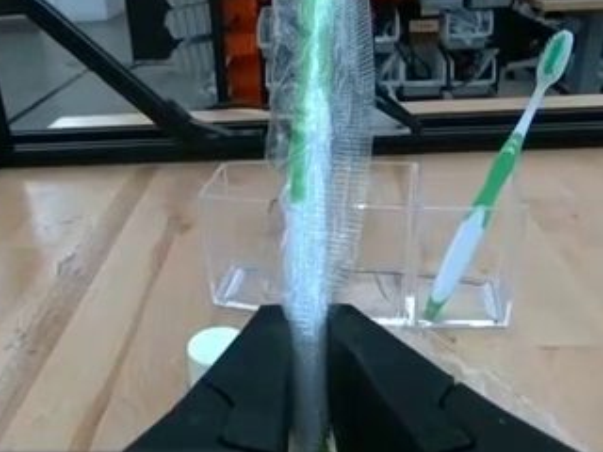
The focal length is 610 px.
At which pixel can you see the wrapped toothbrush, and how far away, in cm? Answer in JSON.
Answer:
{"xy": [302, 307], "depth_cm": 10.3}

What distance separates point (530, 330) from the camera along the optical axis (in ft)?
1.176

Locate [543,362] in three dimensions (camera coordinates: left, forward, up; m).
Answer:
(-0.126, 0.333, -0.072)

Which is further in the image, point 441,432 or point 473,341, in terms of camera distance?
point 473,341

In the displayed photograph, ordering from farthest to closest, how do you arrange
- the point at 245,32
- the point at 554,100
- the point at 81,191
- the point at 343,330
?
the point at 245,32 > the point at 554,100 > the point at 81,191 > the point at 343,330

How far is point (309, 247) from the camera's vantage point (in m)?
0.107

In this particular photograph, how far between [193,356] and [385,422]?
14.5cm

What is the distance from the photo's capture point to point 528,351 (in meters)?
0.343

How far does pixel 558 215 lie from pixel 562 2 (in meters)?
1.755

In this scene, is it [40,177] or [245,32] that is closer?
[40,177]

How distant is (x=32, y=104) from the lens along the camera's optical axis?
3272mm

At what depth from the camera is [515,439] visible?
0.063 meters

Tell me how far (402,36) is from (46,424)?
2087mm

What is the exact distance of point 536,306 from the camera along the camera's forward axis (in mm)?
381

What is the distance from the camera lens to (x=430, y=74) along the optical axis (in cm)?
220.3

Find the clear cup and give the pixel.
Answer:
[366, 242]

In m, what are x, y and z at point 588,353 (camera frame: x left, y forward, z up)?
(-0.153, 0.341, -0.068)

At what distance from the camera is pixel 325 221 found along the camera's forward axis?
109 millimetres

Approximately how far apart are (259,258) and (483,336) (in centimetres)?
15.7
